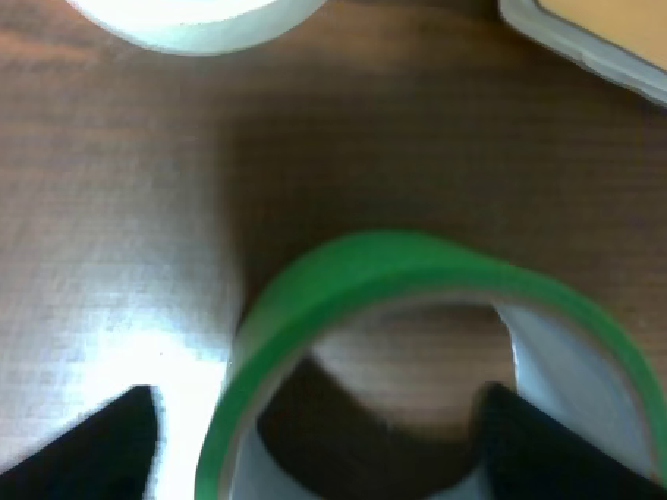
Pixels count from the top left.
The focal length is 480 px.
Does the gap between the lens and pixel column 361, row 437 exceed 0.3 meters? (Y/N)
N.

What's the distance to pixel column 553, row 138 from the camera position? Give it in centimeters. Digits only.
13.0

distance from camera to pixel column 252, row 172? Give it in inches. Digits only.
4.8

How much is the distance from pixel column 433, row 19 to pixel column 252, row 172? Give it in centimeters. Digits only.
6.1

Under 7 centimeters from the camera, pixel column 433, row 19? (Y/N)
N.

